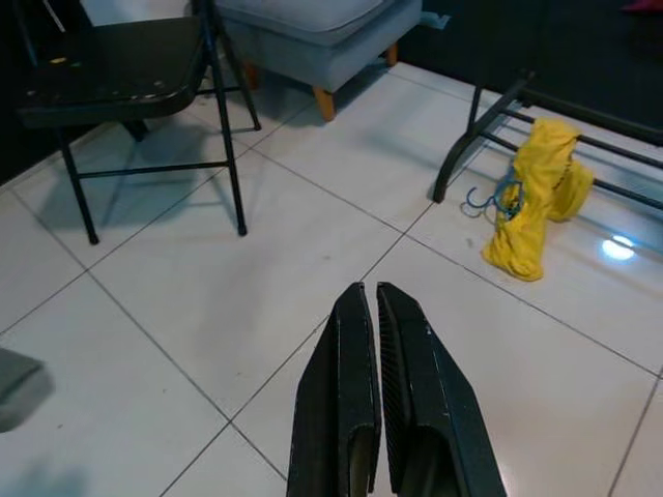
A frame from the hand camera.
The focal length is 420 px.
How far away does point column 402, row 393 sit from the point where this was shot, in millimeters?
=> 75
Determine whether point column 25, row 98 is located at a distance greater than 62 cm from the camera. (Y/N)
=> Y
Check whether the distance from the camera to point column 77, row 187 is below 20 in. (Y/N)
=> N
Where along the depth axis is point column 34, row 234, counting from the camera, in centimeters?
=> 110.1
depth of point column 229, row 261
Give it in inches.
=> 39.1
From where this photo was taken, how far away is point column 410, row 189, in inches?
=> 42.5
